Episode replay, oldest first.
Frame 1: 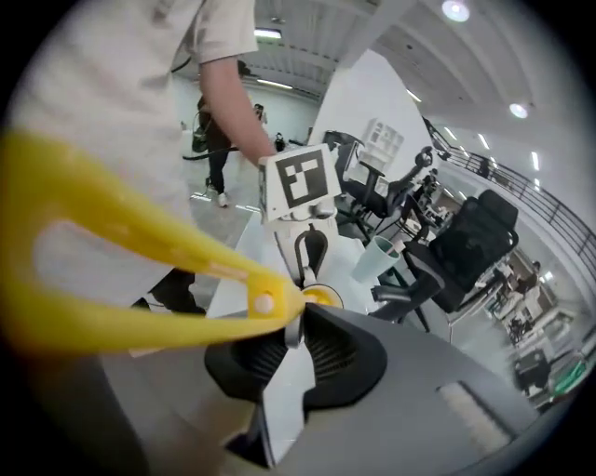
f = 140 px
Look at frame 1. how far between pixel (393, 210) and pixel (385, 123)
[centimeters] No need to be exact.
305
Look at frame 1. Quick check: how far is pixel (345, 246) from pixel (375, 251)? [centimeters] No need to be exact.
17
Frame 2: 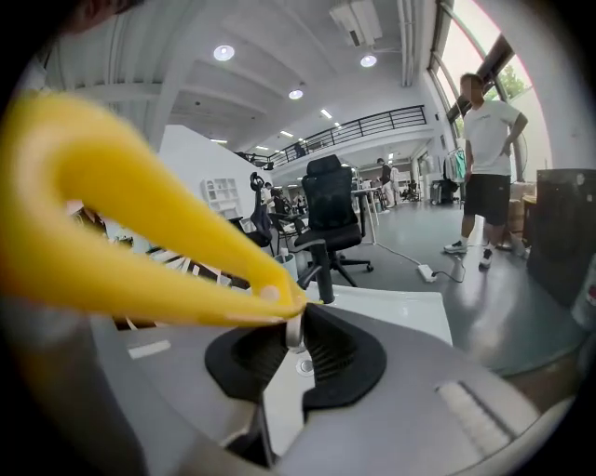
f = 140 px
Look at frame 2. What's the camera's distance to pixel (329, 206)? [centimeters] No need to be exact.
132
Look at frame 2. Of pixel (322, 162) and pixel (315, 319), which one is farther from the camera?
pixel (322, 162)
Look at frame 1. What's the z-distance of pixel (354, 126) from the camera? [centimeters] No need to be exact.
257
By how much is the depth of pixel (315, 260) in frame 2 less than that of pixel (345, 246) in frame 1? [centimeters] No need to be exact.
12
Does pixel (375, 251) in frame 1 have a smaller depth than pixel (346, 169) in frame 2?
Yes.
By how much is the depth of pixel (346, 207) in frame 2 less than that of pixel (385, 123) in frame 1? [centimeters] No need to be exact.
134
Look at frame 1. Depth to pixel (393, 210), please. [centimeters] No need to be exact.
124
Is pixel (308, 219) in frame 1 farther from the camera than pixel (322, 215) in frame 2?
No.
